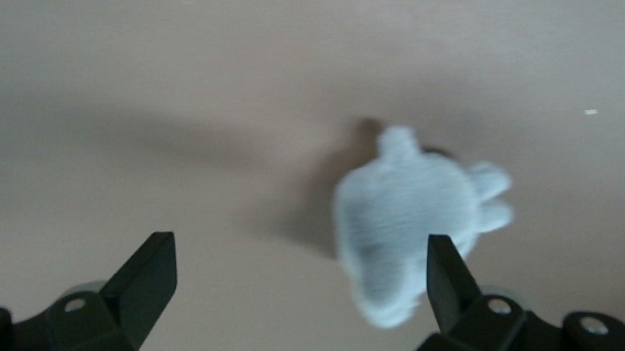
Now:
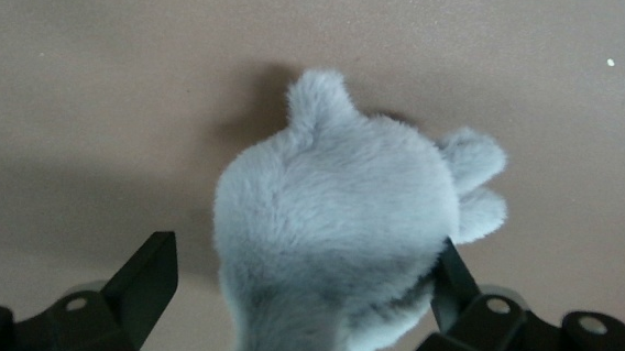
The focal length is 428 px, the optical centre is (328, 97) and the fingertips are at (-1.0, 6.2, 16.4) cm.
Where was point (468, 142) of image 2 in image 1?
[486, 171]
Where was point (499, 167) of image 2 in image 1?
[506, 186]
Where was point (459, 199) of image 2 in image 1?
[477, 202]
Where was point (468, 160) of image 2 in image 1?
[486, 181]
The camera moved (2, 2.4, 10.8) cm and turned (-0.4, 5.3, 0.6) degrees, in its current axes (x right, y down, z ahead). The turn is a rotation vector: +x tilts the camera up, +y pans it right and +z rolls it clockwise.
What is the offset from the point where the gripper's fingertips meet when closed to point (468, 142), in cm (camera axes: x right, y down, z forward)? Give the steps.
Same point in image 1: (486, 171)
Lens distortion: small, but there's too little parallax to triangulate reliably
Depth ≈ 16.0 cm
Right of the camera = (x - centre x) · depth / focal length = (468 - 328) · 16.0 / 428 = 5.2 cm
Down from the camera = (y - centre y) · depth / focal length = (142 - 97) · 16.0 / 428 = 1.7 cm
Offset = (right, down, depth) - fingertips = (5.2, 1.7, 16.0) - (-1.0, 6.2, 16.4) = (6.2, -4.5, -0.4) cm
Is that point where the fingertips would close? no
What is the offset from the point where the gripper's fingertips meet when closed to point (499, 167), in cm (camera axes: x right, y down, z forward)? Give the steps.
Same point in image 1: (506, 186)
Lens distortion: small
With the camera's turn undone = (506, 186) rotated by (0.4, -5.3, -0.6) degrees = (462, 178)
Disparity in x = 462 - 499 = -37 px
Pixels from centre = 462 - 328 = 134 px
Depth = (focal length · move right - pixels from centre · move ahead) / disparity = (428 · 2 - 134 · 10.8) / (-37) = (856 - 1447.2) / (-37) = -591.2 / (-37) = 16.0 cm
Right of the camera = (x - centre x) · depth / focal length = (499 - 328) · 16.0 / 428 = 6.4 cm
Down from the camera = (y - centre y) · depth / focal length = (167 - 97) · 16.0 / 428 = 2.6 cm
Offset = (right, down, depth) - fingertips = (6.4, 2.6, 16.0) - (-1.0, 6.2, 16.4) = (7.4, -3.6, -0.4) cm
Is that point where the fingertips would close? no
